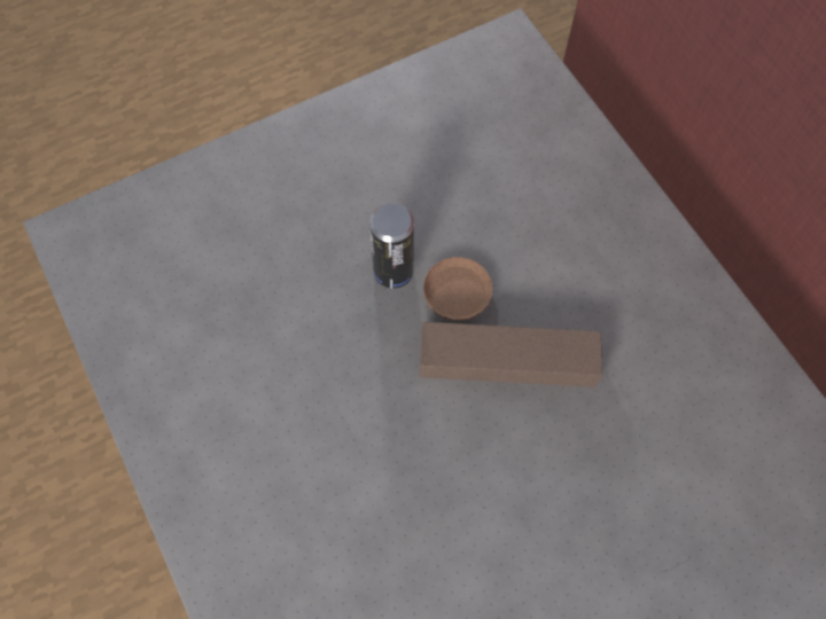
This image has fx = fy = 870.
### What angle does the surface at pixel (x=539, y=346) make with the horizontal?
approx. 0 deg

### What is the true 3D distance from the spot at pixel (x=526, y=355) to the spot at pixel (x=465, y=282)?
approx. 142 millimeters

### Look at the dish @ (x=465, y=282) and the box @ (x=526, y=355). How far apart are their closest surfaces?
approx. 17 millimeters

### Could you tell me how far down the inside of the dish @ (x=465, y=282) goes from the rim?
approx. 12 millimeters

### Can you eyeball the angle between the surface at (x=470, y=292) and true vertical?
approx. 90 deg

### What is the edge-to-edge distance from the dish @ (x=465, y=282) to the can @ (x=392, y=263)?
approx. 17 millimeters

